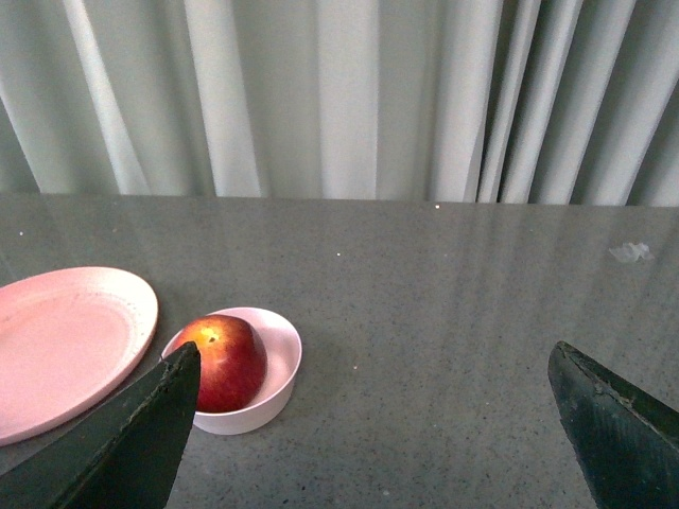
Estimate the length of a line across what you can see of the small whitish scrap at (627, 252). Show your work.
True size ≈ 5.6 cm
Edges: (610, 252), (650, 252)
Apparent size = 650 - 610 = 40 px
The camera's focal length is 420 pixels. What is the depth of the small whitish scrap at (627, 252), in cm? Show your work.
Distance = focal length * true size / apparent size = 420 * 5.6 / 40 = 58.8 cm
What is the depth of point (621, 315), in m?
0.47
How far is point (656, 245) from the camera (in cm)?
59.6
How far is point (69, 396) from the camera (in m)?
0.38
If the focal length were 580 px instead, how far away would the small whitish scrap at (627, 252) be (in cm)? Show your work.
Distance = focal length * true size / apparent size = 580 * 5.6 / 40 = 81.2 cm
